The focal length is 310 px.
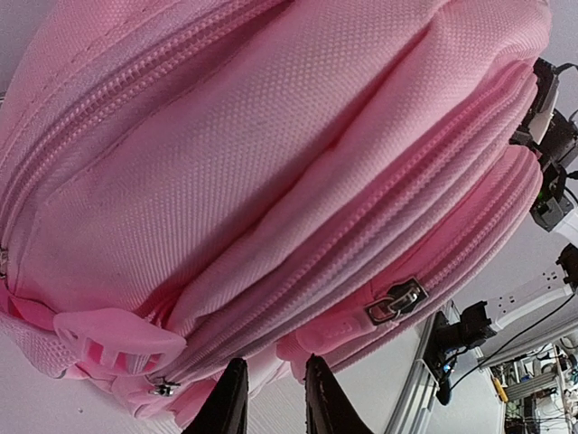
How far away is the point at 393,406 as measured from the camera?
1.467ft

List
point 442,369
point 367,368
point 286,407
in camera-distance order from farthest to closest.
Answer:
point 442,369
point 367,368
point 286,407

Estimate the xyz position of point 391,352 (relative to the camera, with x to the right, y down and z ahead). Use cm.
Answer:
(21.0, 26.8, 52.0)

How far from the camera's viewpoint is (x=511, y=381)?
2334 millimetres

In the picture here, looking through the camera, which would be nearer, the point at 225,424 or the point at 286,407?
the point at 225,424

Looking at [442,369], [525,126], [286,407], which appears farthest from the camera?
[442,369]

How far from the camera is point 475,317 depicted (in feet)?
1.804

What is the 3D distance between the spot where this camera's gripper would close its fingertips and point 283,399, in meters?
0.305

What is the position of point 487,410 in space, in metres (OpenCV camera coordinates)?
(0.623, 0.601, 0.651)

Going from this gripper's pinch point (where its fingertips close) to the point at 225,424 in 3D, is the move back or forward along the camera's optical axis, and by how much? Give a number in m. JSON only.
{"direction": "back", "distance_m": 0.037}

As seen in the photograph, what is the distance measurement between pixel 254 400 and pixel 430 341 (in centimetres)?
48.4

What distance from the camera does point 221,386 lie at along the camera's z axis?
0.234ft

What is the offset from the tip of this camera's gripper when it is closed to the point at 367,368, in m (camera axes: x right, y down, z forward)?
(0.143, 0.211, 0.363)

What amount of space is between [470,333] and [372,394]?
0.940 feet

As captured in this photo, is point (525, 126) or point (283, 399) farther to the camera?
point (283, 399)

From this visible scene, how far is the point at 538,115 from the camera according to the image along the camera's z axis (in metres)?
0.233

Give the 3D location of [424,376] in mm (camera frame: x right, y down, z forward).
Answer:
(300, 345, 532)

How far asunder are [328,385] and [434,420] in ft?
2.086

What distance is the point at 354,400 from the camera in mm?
405

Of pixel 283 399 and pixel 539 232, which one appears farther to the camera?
pixel 539 232

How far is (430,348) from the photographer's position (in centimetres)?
59.3

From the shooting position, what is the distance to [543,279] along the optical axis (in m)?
0.448

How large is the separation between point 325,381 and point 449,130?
80 millimetres

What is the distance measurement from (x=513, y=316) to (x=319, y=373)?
64.5 centimetres

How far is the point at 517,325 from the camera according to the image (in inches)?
26.42

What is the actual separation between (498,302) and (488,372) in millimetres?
486

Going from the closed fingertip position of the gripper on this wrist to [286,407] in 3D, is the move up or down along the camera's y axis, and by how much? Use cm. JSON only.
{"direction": "down", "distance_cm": 19.3}
